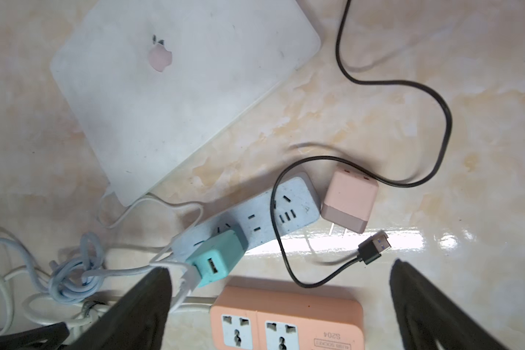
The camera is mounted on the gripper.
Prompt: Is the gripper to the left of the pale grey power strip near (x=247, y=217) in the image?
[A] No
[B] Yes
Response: [A]

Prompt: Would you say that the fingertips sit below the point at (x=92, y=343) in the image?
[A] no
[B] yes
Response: [A]

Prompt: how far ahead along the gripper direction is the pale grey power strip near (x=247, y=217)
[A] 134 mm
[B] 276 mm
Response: [A]

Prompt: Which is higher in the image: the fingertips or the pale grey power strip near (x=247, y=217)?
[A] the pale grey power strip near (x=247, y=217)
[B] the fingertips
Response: [A]

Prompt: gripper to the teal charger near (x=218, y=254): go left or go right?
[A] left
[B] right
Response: [A]

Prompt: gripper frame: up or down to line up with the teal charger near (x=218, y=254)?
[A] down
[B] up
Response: [A]

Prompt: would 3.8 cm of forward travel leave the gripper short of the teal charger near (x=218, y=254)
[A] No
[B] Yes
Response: [B]

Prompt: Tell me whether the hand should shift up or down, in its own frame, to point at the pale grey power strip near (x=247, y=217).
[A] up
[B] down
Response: [B]

